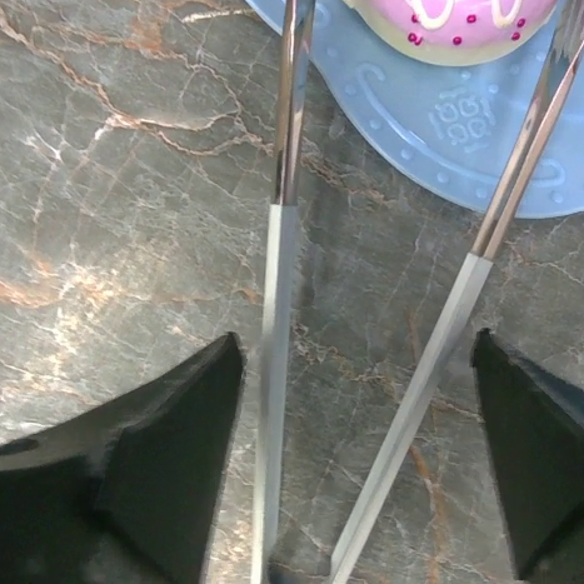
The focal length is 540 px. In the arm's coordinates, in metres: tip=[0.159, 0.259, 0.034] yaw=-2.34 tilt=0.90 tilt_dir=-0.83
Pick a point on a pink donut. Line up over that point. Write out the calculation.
Pink donut: pixel (453, 24)
Where the gripper would land: (352, 337)
Gap right in the picture ≈ 0.025 m
Gap up in the picture ≈ 0.087 m
Picture right, in the arm's axes = (cos(yaw), sin(yaw)) = (cos(-2.34), sin(-2.34)) = (-0.696, -0.718)
Picture up, in the arm's axes = (-sin(yaw), cos(yaw)) = (0.718, -0.696)
Move = gap right · picture right + gap up · picture up = 0.025 · (-0.696, -0.718) + 0.087 · (0.718, -0.696) = (0.045, -0.079) m
New position = tip + move = (0.159, 0.259) + (0.045, -0.079) = (0.204, 0.180) m
Length of the move = √(0.045² + (-0.079)²) = 0.091 m
Lined up already (within 0.02 m)? 0.091 ≥ 0.02, so no
